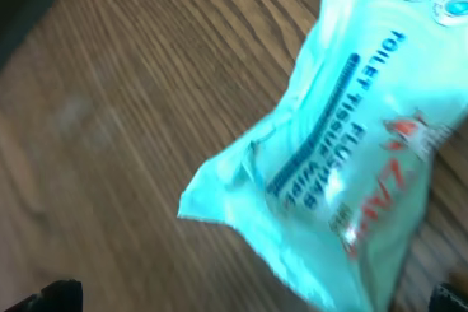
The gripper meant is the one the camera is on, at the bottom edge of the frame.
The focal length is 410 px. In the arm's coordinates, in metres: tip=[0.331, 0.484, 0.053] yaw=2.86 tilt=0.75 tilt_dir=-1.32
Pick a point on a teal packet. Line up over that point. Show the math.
Teal packet: at (452, 7)
Going straight down, the gripper lands at: (300, 288)
Gap right in the image ≈ 0.048 m
Gap up in the image ≈ 0.078 m
Image right, in the arm's axes = (cos(yaw), sin(yaw)) = (cos(2.86), sin(2.86)) = (-0.961, 0.278)
Image up, in the arm's axes = (-sin(yaw), cos(yaw)) = (-0.278, -0.961)
Move = gap right · image right + gap up · image up = 0.048 · (-0.961, 0.278) + 0.078 · (-0.278, -0.961) = (-0.068, -0.062) m
Target = tip + move = (0.331, 0.484) + (-0.068, -0.062) = (0.263, 0.422) m
Length of the move = √((-0.068)² + (-0.062)²) = 0.092 m
Lined up before moving (within 0.02 m)? 0.092 ≥ 0.02, so no
